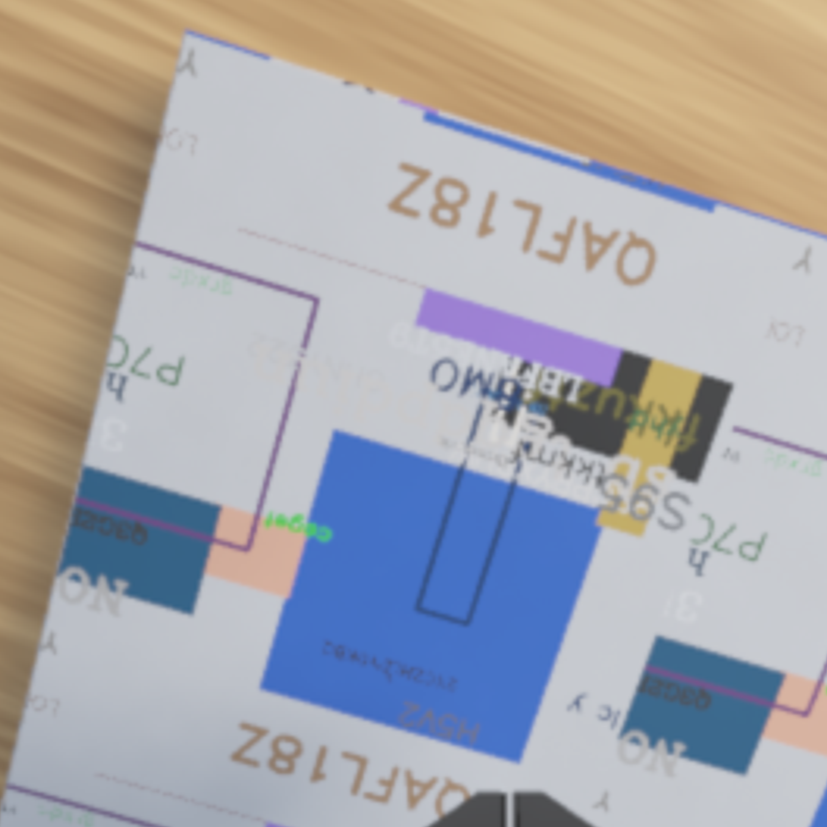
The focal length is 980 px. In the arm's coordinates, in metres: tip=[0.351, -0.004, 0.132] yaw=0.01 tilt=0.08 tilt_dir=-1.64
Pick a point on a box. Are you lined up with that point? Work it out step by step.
Box: at (549, 540)
Going straight down, the gripper lands at: (510, 608)
Gap right in the image ≈ 0.008 m
Gap up in the image ≈ 0.016 m
Image right, in the arm's axes = (cos(yaw), sin(yaw)) = (cos(0.01), sin(0.01)) = (1.000, 0.010)
Image up, in the arm's axes = (-sin(yaw), cos(yaw)) = (-0.010, 1.000)
Move = gap right × image right + gap up × image up = 0.008 × (1.000, 0.010) + 0.016 × (-0.010, 1.000) = (0.008, 0.016) m
Target = tip + move = (0.351, -0.004) + (0.008, 0.016) = (0.359, 0.012) m
Distance to move = √(0.008² + 0.016²) = 0.018 m
Lined up (within 0.02 m)? 0.018 < 0.02, so yes
